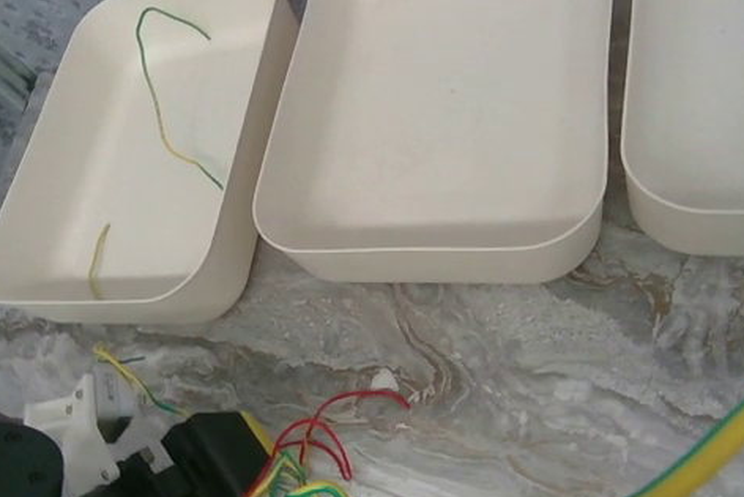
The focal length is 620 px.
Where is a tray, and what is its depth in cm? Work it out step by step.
Location: (437, 149)
Endpoints: (283, 99), (606, 105)
Size in pixels = √((606 − 283)² + (105 − 99)²) = 323 px
Actual size ≈ 25.7 cm
Distance = focal length × actual size ÷ size in pixels = 620 × 25.7 ÷ 323 = 49.3 cm
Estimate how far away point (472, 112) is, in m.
0.52
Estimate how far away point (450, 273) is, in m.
0.44
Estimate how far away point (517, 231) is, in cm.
46.6
